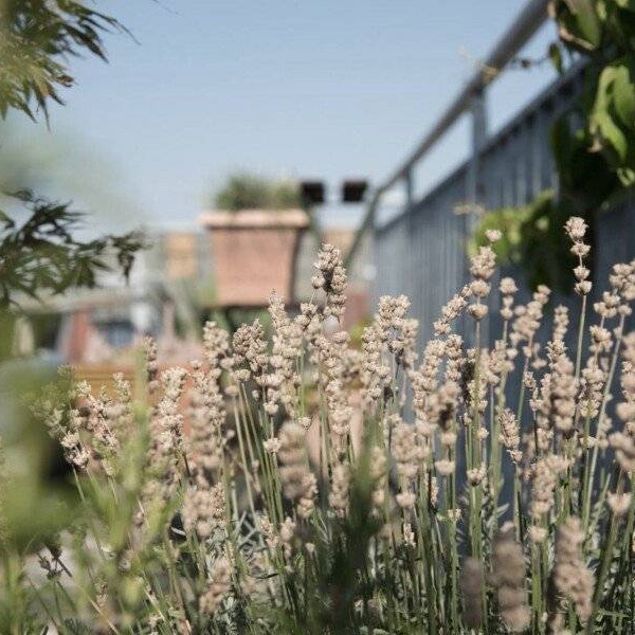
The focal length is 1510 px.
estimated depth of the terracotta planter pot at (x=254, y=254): 380 centimeters
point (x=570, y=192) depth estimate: 188 centimeters
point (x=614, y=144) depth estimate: 171 centimeters
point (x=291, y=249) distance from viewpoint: 386 centimeters
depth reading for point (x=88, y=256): 156 centimeters
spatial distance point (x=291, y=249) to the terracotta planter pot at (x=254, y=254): 11 centimeters
